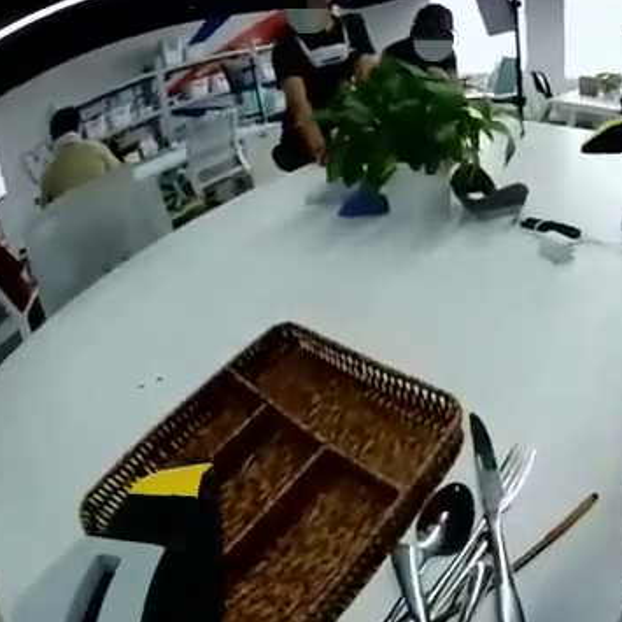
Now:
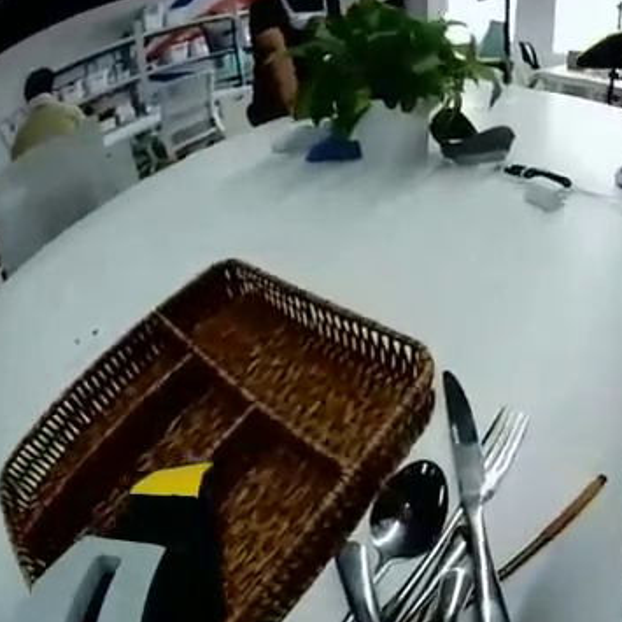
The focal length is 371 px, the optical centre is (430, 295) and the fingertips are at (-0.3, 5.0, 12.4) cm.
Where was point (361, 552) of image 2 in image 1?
[410, 552]
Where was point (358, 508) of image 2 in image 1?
[407, 520]
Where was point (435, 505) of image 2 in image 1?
[466, 516]
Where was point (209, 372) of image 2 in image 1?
[282, 419]
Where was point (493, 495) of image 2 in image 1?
[509, 509]
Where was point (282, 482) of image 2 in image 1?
[346, 502]
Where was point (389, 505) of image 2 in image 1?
[432, 516]
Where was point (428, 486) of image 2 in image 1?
[461, 502]
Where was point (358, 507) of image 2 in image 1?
[407, 519]
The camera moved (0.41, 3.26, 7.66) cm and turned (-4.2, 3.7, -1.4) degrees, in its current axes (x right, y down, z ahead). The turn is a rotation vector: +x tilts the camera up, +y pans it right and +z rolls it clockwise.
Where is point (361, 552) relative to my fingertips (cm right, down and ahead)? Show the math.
Same point in image 1: (410, 552)
Lens distortion: too large to triangulate
Depth by eye ≈ 17.5 cm
Right of the camera ≈ -4.0 cm
Down from the camera ≈ 14.9 cm
From the fingertips = (right, down, depth) - fingertips = (-4.0, 14.9, 17.5) - (-0.3, 5.0, 12.4) = (-3.7, 9.9, 5.1) cm
Would closing now pinch that exact spot? no
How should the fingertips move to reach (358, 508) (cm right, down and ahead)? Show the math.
Same point in image 1: (407, 520)
Lens distortion: too large to triangulate
Depth by eye ≈ 19.5 cm
Right of the camera ≈ -4.4 cm
Down from the camera ≈ 12.9 cm
From the fingertips = (right, down, depth) - fingertips = (-4.4, 12.9, 19.5) - (-0.3, 5.0, 12.4) = (-4.1, 7.9, 7.1) cm
Would closing now pinch that exact spot? no
